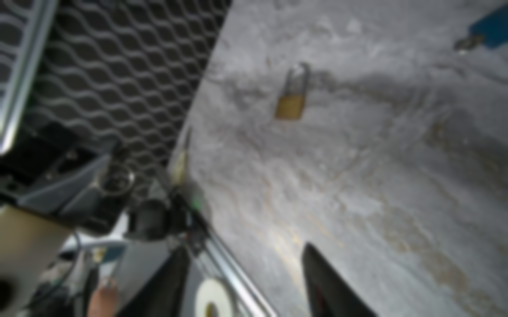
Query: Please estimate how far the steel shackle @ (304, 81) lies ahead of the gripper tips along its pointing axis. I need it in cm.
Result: approx. 31.4 cm
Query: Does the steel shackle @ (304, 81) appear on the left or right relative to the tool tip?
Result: right
